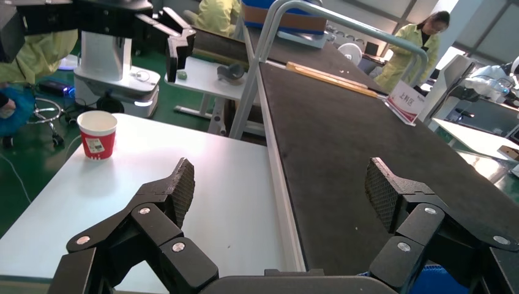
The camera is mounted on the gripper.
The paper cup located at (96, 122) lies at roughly 63.8 cm from the camera.
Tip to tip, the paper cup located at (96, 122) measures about 12.1 cm.
